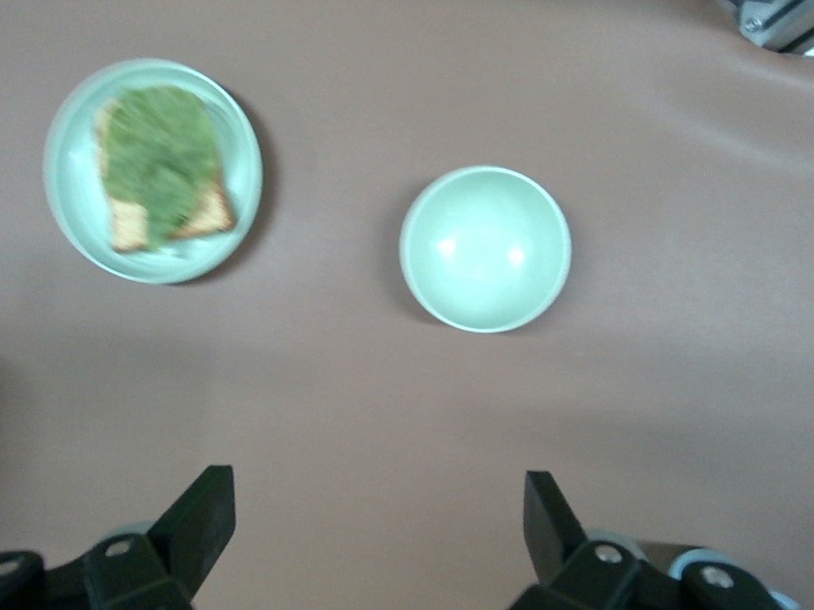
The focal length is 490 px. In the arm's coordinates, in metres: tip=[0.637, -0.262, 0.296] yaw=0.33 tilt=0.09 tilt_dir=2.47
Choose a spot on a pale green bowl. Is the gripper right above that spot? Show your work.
Pale green bowl: pixel (485, 248)
Spot straight below the gripper: (416, 371)
Gap right in the picture ≈ 0.065 m
Gap up in the picture ≈ 0.112 m
Picture right, in the arm's axes = (cos(yaw), sin(yaw)) = (cos(0.33), sin(0.33)) = (0.946, 0.324)
Picture up, in the arm's axes = (-sin(yaw), cos(yaw)) = (-0.324, 0.946)
Move = gap right × picture right + gap up × picture up = 0.065 × (0.946, 0.324) + 0.112 × (-0.324, 0.946) = (0.025, 0.127) m
Goal = tip + move = (0.637, -0.262) + (0.025, 0.127) = (0.662, -0.135) m
Distance to move = √(0.025² + 0.127²) = 0.129 m
Lined up (within 0.02 m)? 0.129 ≥ 0.02, so no
